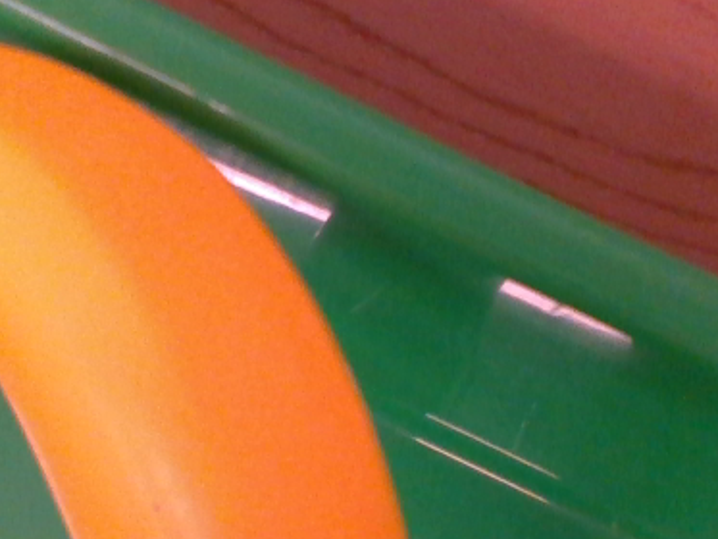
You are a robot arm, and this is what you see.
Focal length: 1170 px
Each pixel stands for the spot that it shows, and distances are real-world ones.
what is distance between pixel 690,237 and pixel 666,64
4.3 centimeters

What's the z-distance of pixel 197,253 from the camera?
12.6 centimeters

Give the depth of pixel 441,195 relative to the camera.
15.7 centimeters

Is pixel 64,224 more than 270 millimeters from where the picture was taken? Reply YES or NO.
NO

